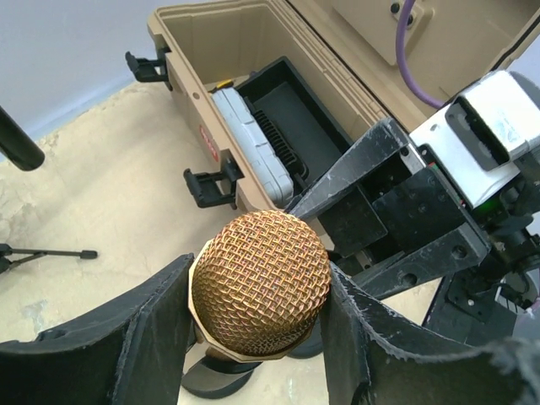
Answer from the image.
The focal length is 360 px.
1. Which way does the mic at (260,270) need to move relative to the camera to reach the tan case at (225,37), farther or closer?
Farther
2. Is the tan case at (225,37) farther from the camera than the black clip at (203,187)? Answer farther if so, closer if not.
Farther
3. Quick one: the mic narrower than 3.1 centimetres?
No
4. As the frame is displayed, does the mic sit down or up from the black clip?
Down
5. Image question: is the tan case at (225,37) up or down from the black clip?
Up
